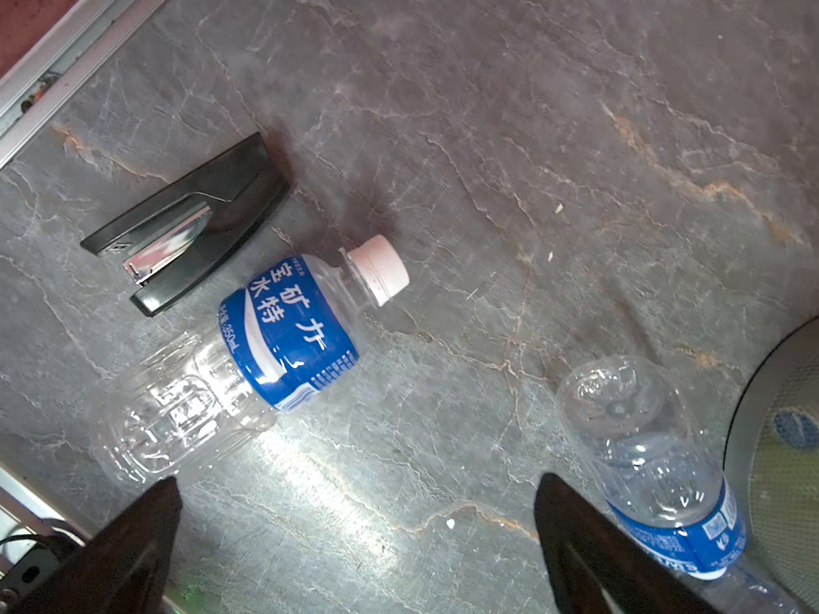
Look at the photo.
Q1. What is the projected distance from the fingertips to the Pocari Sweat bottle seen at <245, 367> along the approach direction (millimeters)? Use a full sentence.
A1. Only counting the approach direction, the Pocari Sweat bottle seen at <245, 367> is forward of the fingertip plane by 62 millimetres.

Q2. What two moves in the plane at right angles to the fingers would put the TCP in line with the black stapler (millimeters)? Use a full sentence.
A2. To center the black stapler on the tool axis, the gripper moves 85 millimetres left and 32 millimetres up.

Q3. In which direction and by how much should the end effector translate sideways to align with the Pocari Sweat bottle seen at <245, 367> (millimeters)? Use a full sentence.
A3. Seen from the wrist camera, the Pocari Sweat bottle seen at <245, 367> is offset from the fingertips by 48 millimetres left.

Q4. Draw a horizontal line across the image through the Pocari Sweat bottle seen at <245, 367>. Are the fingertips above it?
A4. No.

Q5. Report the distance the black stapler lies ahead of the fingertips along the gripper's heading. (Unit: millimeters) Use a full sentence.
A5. The gripper's remaining advance to be level with the black stapler is 113 millimetres.

